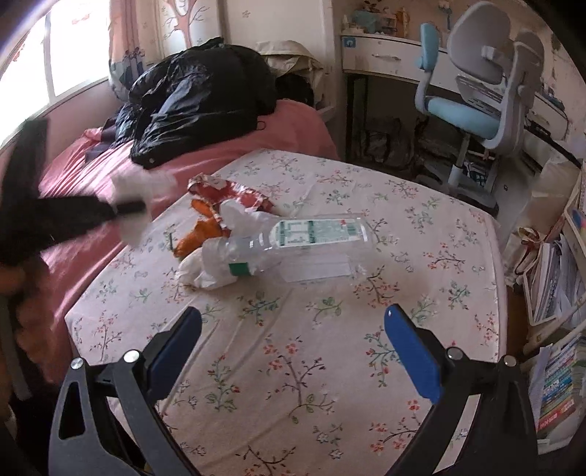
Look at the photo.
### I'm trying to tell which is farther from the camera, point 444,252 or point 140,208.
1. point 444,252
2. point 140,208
1.

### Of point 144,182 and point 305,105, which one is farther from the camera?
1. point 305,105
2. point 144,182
1.

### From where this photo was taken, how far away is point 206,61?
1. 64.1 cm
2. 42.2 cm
2.

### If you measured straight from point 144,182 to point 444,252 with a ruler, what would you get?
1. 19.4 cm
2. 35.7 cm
2.

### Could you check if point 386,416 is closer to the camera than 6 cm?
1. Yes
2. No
2.

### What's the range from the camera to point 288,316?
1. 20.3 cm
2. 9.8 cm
1.

